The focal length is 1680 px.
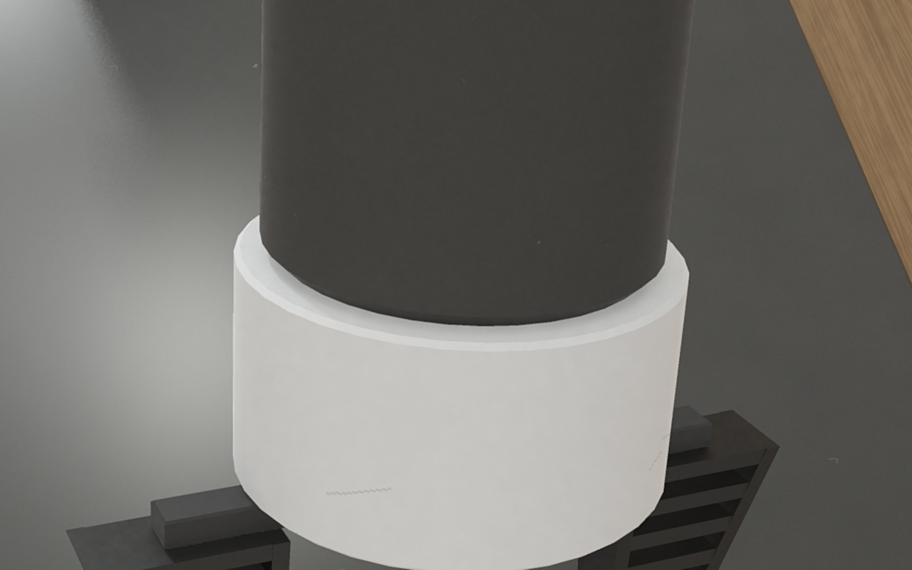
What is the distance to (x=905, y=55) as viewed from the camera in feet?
3.69

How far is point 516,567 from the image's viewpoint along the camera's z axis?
291mm

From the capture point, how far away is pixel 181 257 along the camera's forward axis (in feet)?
1.95

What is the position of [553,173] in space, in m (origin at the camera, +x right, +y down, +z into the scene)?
(0.016, -0.018, 0.268)

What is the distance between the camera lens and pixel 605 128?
0.885 ft

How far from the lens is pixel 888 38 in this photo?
1.15 meters

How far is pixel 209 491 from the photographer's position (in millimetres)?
311

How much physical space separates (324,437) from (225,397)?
280 millimetres

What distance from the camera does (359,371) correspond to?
0.28 m

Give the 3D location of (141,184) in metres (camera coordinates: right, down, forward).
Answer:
(-0.115, -0.037, 0.613)

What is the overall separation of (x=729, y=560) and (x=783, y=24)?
0.775 feet

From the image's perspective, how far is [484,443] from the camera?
0.28m

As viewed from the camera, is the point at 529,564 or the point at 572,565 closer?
the point at 529,564

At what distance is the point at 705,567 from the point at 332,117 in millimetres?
146

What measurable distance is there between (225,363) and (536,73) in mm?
326

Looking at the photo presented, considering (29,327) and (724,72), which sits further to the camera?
(724,72)

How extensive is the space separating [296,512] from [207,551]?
0.02 metres

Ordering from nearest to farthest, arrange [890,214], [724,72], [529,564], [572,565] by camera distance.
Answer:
[529,564] < [572,565] < [724,72] < [890,214]

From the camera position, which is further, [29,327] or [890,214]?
[890,214]

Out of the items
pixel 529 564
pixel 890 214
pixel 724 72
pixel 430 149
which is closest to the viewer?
pixel 430 149

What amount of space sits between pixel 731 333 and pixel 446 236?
32.2 cm

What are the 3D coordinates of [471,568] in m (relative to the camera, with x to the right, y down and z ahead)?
(0.003, 0.049, 0.289)

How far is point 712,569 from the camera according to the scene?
36.2 centimetres
